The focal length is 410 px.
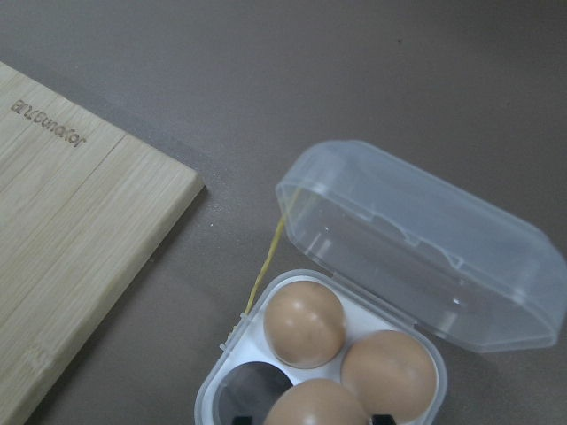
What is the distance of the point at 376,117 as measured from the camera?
0.30 metres

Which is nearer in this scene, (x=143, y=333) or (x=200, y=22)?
(x=143, y=333)

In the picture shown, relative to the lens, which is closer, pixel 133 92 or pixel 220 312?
pixel 220 312

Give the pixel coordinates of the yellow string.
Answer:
(267,266)

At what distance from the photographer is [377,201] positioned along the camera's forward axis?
126 millimetres

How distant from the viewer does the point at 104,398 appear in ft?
0.78

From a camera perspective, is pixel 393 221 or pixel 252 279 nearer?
pixel 393 221

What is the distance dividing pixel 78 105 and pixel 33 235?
101 millimetres

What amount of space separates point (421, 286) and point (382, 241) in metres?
0.03

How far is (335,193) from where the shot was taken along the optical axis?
12.8 centimetres

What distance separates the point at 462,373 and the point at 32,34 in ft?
1.39

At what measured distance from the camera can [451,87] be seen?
309 mm

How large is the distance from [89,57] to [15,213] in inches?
5.92

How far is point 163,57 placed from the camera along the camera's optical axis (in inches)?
13.27

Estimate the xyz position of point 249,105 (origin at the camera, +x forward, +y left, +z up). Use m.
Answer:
(0.314, 0.026, 0.083)

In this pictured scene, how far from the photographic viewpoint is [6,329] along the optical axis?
24.0cm

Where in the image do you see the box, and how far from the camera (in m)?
[217, 376], 0.209 m

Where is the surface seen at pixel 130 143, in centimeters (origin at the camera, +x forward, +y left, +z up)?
(28.5, 10.6, 4.9)

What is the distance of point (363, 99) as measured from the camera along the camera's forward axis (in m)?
0.31
